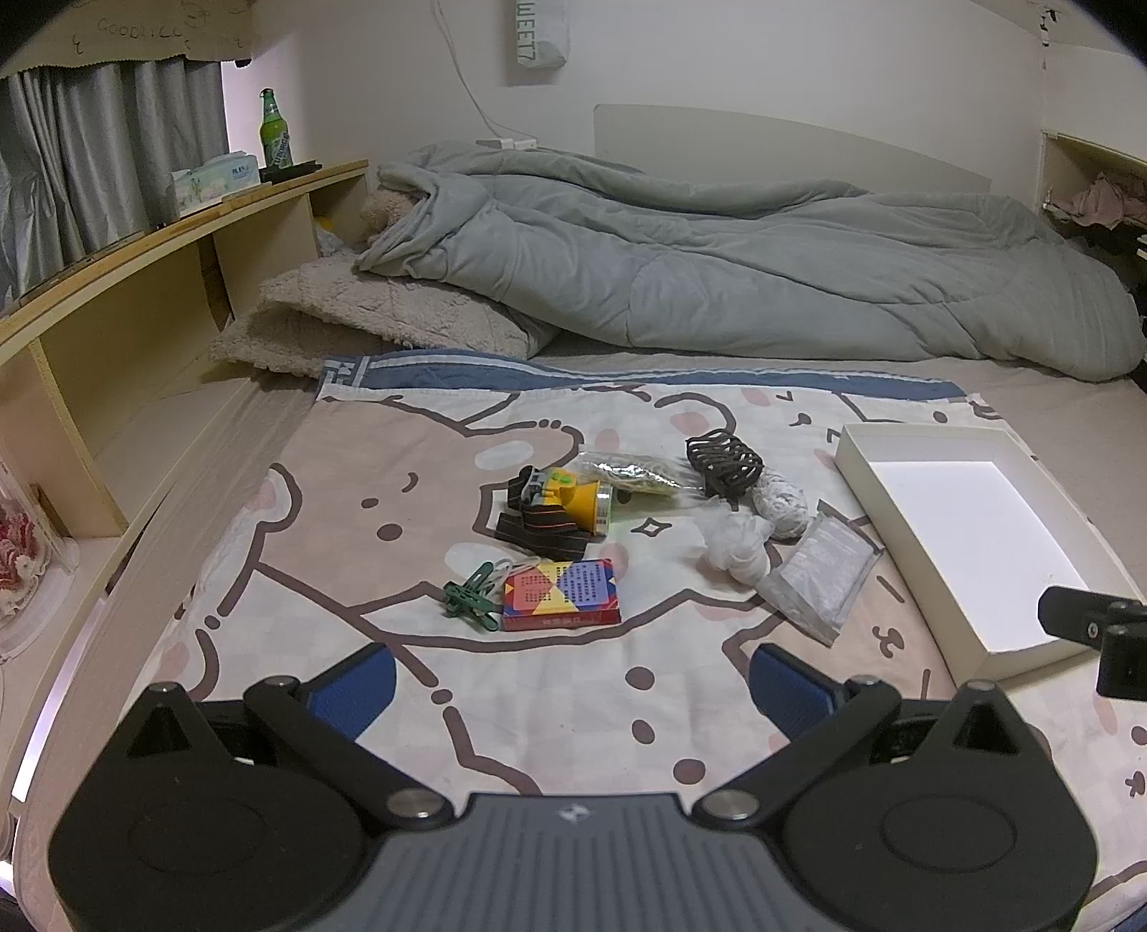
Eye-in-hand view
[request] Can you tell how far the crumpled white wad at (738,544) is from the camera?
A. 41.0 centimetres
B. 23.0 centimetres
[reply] A
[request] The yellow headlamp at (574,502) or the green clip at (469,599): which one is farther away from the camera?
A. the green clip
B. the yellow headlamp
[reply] B
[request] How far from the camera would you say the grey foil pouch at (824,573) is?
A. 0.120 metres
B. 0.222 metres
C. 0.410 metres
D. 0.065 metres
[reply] C
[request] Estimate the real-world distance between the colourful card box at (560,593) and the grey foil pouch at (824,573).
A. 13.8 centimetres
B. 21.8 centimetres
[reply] B
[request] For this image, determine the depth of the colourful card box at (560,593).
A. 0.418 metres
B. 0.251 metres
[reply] A
